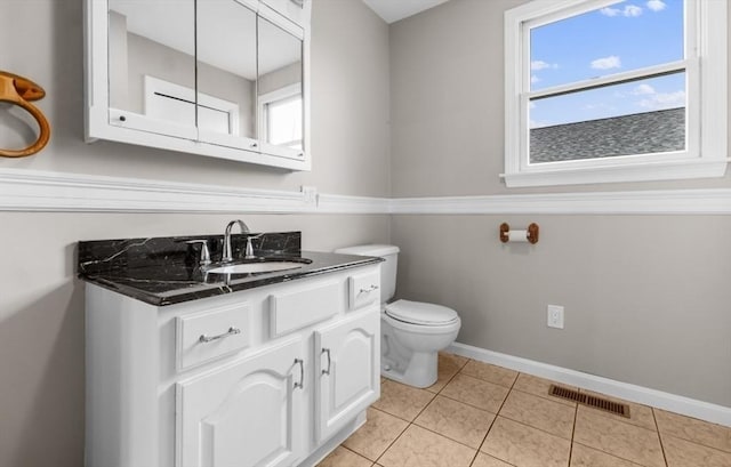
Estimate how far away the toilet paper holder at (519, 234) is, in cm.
203.5
